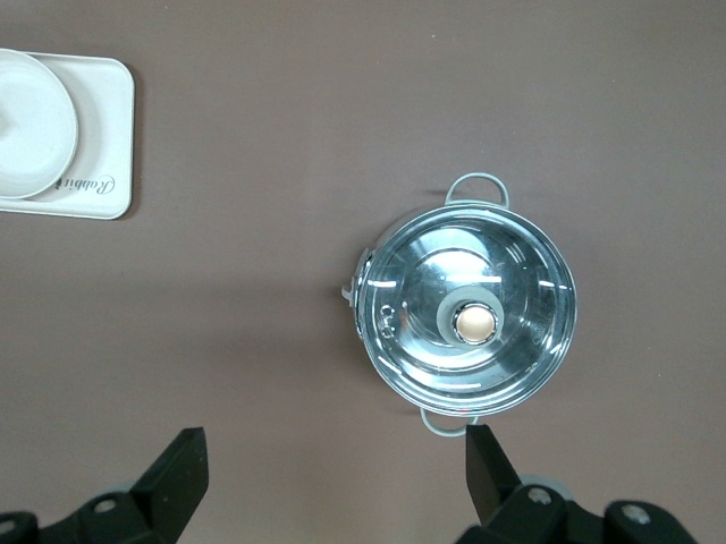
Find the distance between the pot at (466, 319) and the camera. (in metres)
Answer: About 0.436 m.
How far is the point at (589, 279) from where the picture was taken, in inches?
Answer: About 23.9 in.
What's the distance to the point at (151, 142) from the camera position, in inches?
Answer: About 24.2 in.
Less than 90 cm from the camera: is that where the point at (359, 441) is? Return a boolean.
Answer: True
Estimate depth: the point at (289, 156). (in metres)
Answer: About 0.608 m.
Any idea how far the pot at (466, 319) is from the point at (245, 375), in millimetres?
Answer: About 361 mm.
